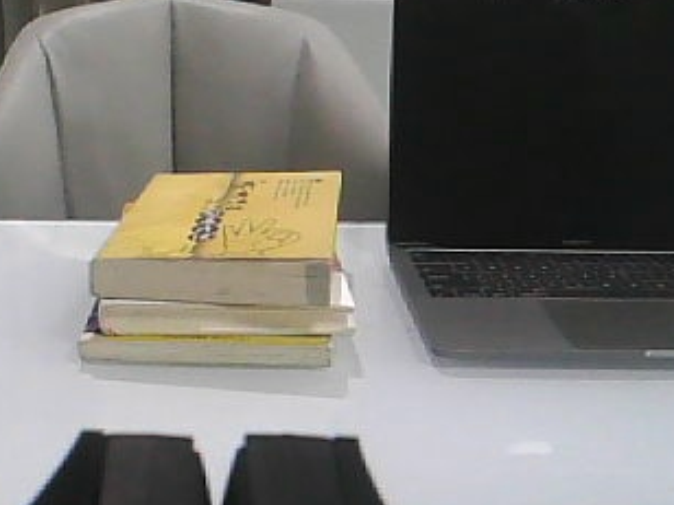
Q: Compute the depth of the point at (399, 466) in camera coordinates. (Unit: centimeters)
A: 53.8 cm
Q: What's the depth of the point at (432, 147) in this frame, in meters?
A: 0.846 m
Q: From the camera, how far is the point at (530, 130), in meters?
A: 0.853 m
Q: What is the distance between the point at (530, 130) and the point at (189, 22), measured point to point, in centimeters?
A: 50.1 cm
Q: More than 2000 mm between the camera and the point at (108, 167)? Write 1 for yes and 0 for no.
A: 0
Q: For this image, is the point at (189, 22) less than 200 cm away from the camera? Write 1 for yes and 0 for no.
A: 1
